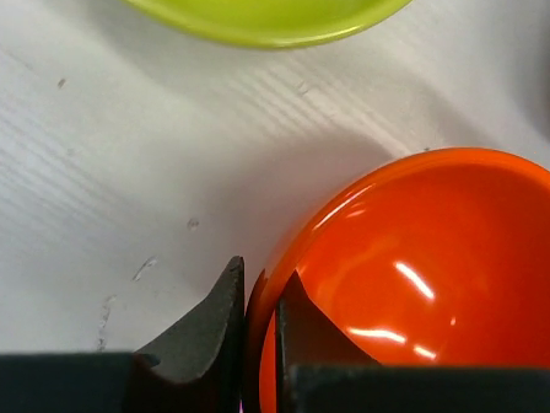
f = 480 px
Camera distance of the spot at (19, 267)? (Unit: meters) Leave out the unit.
0.158

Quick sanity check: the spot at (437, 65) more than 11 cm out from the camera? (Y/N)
Y

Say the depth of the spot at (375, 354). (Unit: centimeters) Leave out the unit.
16.8

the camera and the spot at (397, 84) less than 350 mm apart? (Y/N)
Y

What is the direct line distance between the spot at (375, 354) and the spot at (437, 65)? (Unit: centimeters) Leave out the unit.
10.7

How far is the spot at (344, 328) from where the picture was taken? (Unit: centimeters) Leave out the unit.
16.5

